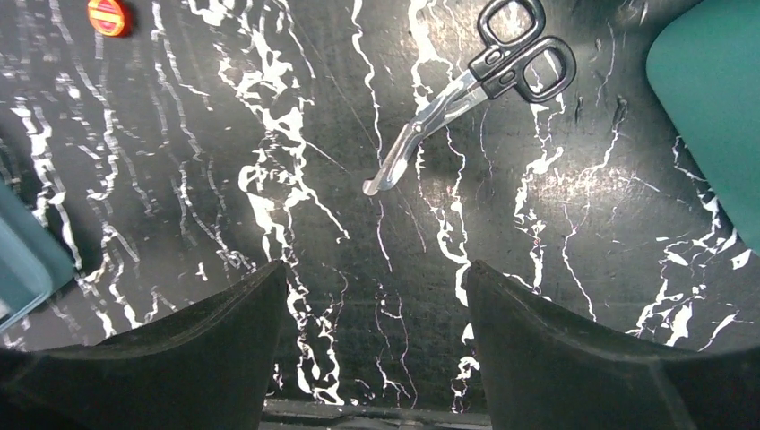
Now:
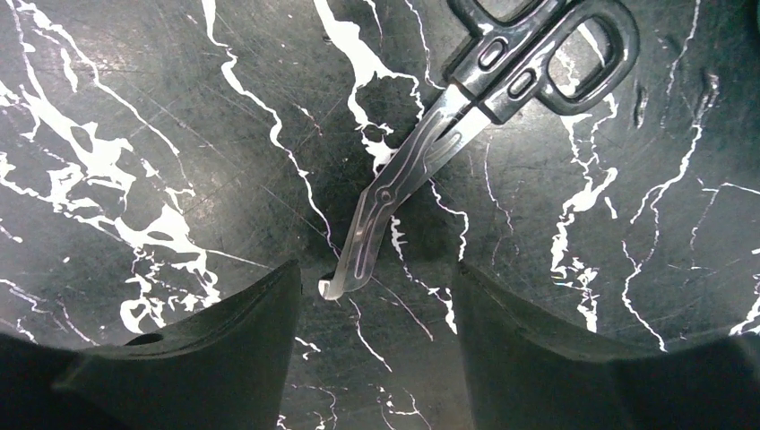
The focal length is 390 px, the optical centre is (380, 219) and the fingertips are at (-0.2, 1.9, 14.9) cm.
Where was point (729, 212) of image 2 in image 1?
[638, 201]
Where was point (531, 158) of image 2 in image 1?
[510, 128]
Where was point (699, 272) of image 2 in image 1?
[618, 246]
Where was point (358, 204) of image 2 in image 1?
[401, 131]
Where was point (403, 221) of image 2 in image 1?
[425, 152]
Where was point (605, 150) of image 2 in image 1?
[556, 134]
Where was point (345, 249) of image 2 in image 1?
[386, 160]
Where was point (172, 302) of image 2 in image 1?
[272, 173]
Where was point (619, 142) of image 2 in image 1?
[565, 131]
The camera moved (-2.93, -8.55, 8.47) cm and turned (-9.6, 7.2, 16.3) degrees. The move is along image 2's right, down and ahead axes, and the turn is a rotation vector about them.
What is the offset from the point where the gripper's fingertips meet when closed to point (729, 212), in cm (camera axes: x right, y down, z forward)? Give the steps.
In image 1: (638, 201)
Lens distortion: small
Corrected for the turn = (638, 201) rotated by (9.6, -7.2, -16.3) degrees = (557, 75)
Shift in x = 557 - 729 = -172 px
Pixels from centre = 557 - 380 = 177 px
Depth = (focal length * move right - pixels from centre * move ahead) / shift = (390 * (-2.93) - 177 * 8.47) / (-172) = (-1142.7 - 1499.19) / (-172) = -2641.89 / (-172) = 15.4 cm
Right of the camera ~ 14.0 cm
Down from the camera ~ -0.3 cm
Offset = (right, down, depth) - fingertips = (14.0, -0.3, 15.4) - (-0.2, 1.9, 14.9) = (14.2, -2.2, 0.5) cm
Would closing now pinch that exact spot? no
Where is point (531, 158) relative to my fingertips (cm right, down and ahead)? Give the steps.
In image 1: (510, 128)
Lens distortion: small
Corrected for the turn = (510, 128) rotated by (9.6, -7.2, -16.3) degrees = (424, 32)
Shift in y = 32 - 158 = -126 px
Pixels from centre = 32 - 219 = -187 px
Depth = (focal length * move down - pixels from centre * move ahead) / shift = (390 * (-8.55) - (-187) * 8.47) / (-126) = (-3334.5 - (-1583.89)) / (-126) = -1750.61 / (-126) = 13.9 cm
Right of the camera = (x - centre x) * depth / focal length = (531 - 380) * 13.9 / 390 = 5.4 cm
Down from the camera = (y - centre y) * depth / focal length = (158 - 219) * 13.9 / 390 = -2.2 cm
Offset = (right, down, depth) - fingertips = (5.4, -2.2, 13.9) - (-0.2, 1.9, 14.9) = (5.6, -4.1, -1.0) cm
Would closing now pinch that exact spot? no
